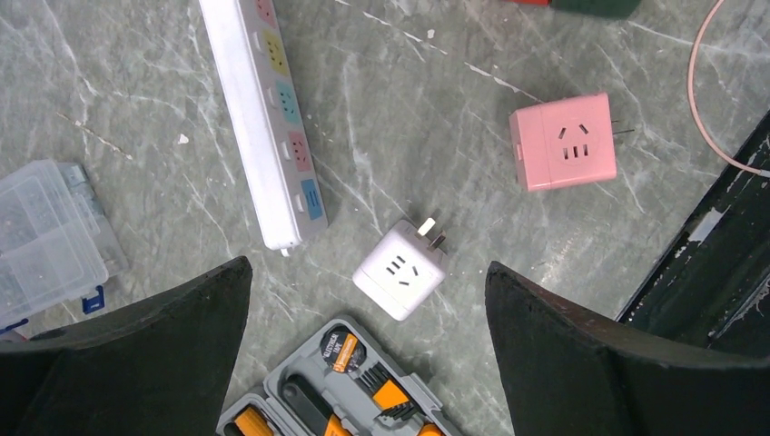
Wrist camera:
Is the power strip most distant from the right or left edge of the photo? Right.
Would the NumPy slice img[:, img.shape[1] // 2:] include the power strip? No.
